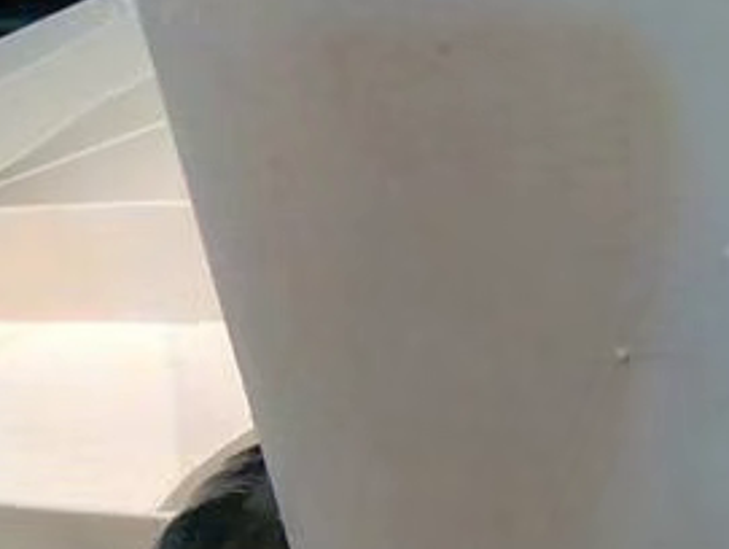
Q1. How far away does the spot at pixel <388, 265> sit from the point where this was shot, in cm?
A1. 5.7 cm

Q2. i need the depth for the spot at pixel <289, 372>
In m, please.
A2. 0.061 m

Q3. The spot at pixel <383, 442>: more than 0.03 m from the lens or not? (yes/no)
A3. yes

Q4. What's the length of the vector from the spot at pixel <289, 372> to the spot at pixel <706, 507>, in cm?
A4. 2.6 cm

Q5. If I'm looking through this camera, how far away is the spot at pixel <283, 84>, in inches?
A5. 2.2 in

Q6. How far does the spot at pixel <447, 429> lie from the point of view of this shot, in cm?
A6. 5.9 cm

